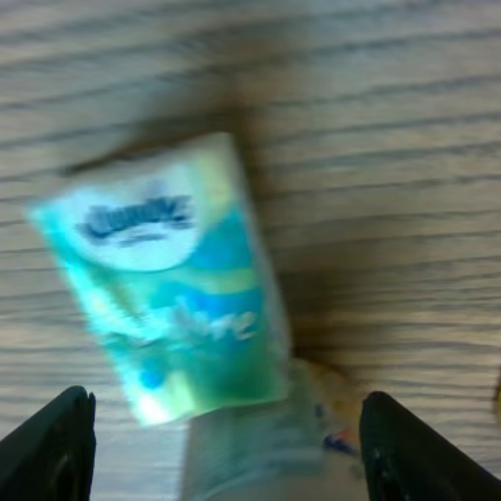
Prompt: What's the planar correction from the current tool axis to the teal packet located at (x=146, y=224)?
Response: Move 2.2 cm to the left and 3.2 cm up.

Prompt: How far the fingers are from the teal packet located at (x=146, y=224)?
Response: Something like 4.7 cm.

